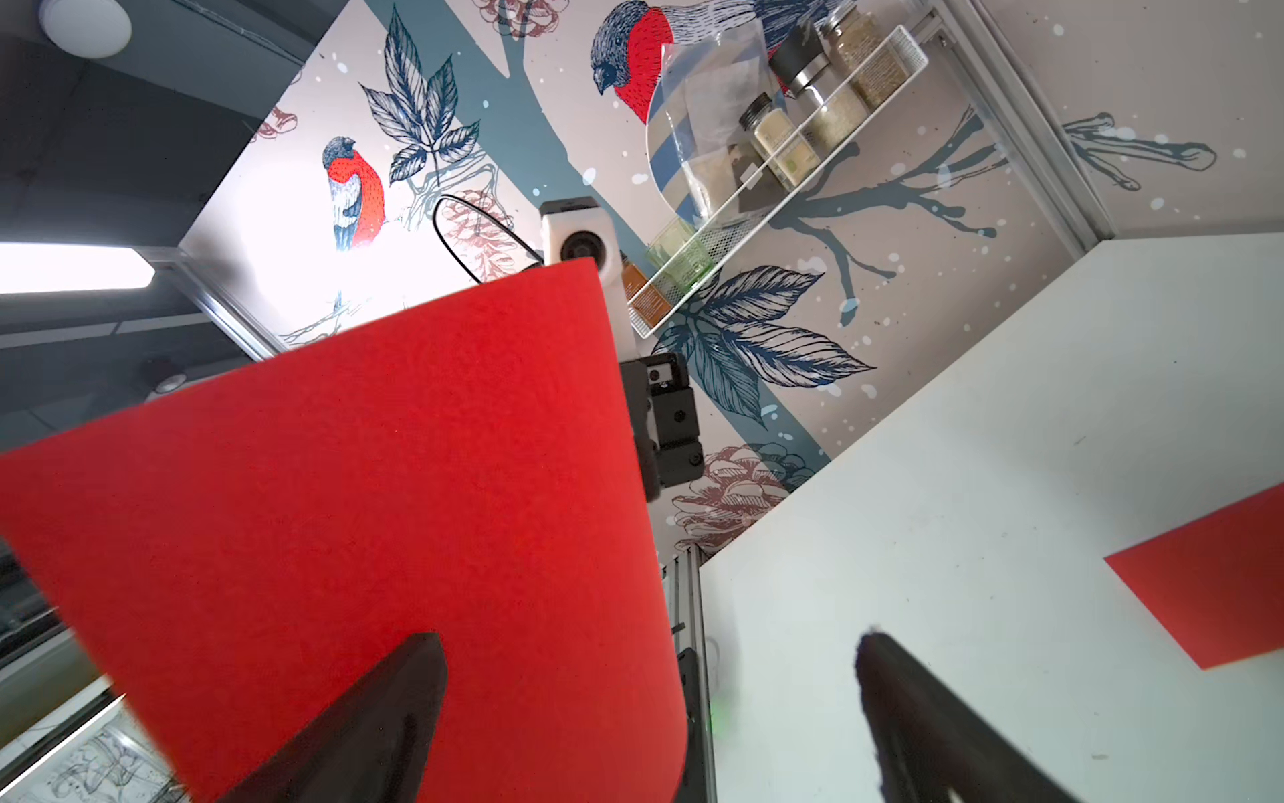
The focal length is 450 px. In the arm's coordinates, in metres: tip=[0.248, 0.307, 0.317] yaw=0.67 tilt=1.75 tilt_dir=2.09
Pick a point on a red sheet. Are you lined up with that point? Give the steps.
Red sheet: pixel (394, 483)
Where the gripper would land if it went straight down: (647, 653)
Gap right in the image ≈ -0.015 m
Gap up in the image ≈ 0.000 m
Image right, in the arm's axes = (cos(yaw), sin(yaw)) = (cos(0.67), sin(0.67)) = (0.784, 0.621)
Image up, in the arm's axes = (-sin(yaw), cos(yaw)) = (-0.621, 0.784)
Move = gap right · image right + gap up · image up = -0.015 · (0.784, 0.621) + 0.000 · (-0.621, 0.784) = (-0.012, -0.009) m
Goal = tip + move = (0.248, 0.307) + (-0.012, -0.009) = (0.236, 0.298) m
Length of the move = √((-0.012)² + (-0.009)²) = 0.015 m
Lined up (within 0.02 m)? 0.015 < 0.02, so yes
